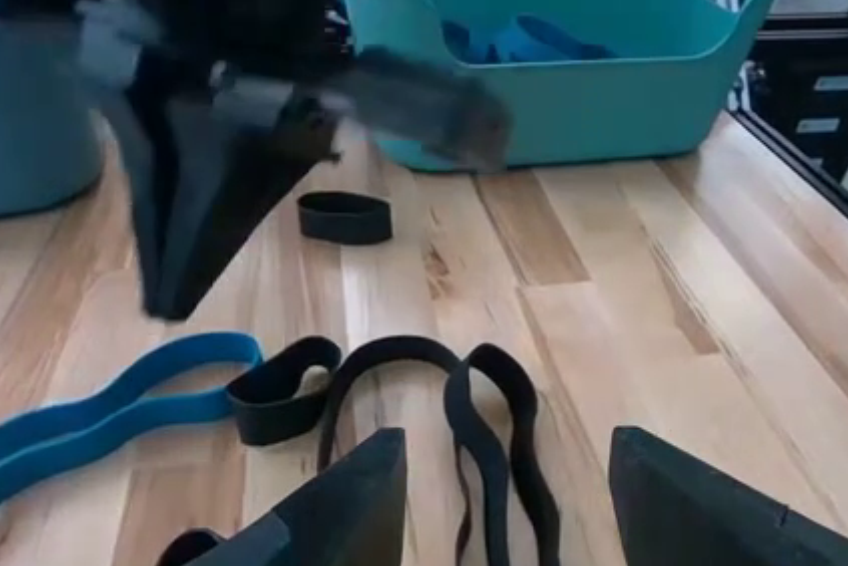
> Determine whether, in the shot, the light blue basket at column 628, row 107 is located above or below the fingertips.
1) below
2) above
2)
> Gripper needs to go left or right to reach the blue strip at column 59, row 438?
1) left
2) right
1)
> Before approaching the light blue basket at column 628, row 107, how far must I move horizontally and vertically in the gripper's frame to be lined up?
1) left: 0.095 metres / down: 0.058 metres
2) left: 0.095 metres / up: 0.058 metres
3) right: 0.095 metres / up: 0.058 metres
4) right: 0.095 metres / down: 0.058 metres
3)
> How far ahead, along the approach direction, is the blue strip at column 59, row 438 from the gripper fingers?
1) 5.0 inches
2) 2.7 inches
1)
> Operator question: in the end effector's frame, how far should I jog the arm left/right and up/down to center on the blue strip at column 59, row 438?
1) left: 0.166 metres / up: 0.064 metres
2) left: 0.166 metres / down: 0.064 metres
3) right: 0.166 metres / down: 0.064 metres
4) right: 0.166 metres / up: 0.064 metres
2)
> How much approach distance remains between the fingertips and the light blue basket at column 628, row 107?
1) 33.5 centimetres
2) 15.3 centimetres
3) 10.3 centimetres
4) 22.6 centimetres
1)
